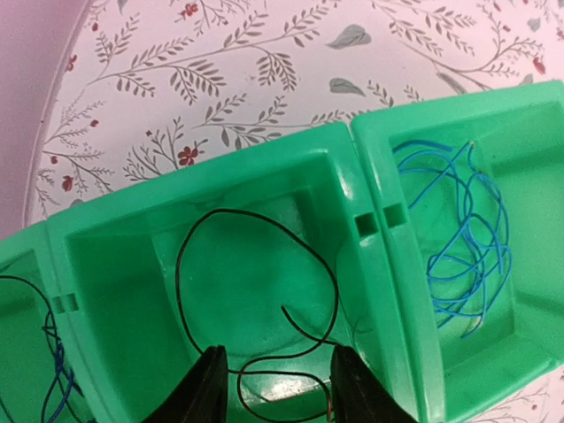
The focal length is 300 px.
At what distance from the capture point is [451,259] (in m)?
0.17

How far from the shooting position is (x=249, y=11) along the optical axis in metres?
0.18

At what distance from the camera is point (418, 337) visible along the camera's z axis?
0.293 ft

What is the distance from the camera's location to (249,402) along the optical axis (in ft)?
0.55

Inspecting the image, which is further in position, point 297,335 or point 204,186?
point 297,335

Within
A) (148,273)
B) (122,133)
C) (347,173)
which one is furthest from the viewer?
(122,133)

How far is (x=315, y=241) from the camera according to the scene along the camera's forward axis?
0.556 ft

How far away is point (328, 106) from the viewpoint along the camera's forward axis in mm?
175

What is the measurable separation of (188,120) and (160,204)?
10.0cm

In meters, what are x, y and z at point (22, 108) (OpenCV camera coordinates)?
(-0.225, -0.089, 0.184)

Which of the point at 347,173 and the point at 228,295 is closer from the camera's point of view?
the point at 347,173

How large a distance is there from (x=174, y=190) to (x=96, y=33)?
199mm

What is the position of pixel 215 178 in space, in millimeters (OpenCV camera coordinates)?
(-21, -11, 95)

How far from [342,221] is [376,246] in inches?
0.54

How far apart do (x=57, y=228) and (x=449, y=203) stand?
0.20 meters

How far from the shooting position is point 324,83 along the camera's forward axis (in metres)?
0.17

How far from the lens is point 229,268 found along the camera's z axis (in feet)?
0.56

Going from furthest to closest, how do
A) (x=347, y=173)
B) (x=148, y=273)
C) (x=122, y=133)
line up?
(x=122, y=133) → (x=148, y=273) → (x=347, y=173)

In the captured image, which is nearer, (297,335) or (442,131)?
(442,131)

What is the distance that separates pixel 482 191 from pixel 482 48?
115 mm

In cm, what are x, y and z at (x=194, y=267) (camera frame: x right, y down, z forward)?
(-5.2, 3.3, 17.1)

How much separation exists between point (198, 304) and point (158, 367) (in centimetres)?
4.7

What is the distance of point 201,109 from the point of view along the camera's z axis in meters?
0.18
